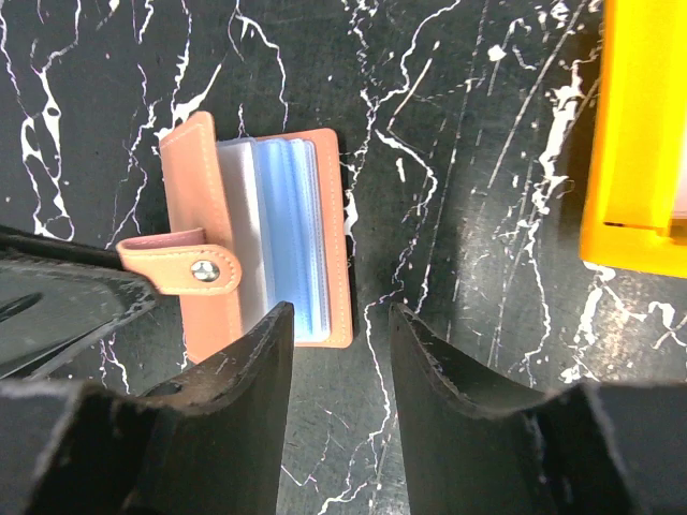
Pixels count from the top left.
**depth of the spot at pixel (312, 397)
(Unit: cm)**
The depth is 22.0 centimetres.

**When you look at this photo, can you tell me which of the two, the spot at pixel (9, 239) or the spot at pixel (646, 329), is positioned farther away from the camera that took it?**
My answer is the spot at pixel (646, 329).

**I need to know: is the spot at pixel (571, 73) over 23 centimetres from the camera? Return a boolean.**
False

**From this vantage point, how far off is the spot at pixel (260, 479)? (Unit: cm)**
I'd say 9.0 centimetres.

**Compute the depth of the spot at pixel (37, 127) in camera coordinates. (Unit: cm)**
22.5 centimetres.

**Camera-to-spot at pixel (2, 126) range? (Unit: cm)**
Approximately 22.8 centimetres.

